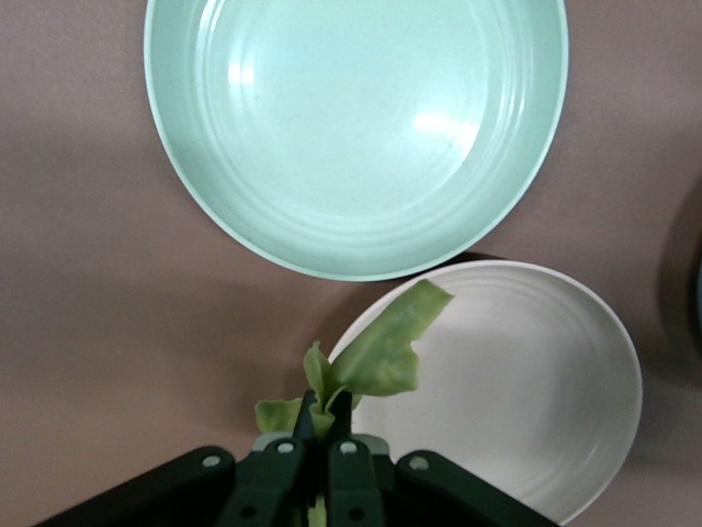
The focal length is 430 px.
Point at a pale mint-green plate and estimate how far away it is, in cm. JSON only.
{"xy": [357, 137], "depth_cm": 22.4}
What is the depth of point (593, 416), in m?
0.267
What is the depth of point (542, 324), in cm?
25.9
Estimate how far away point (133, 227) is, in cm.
23.6
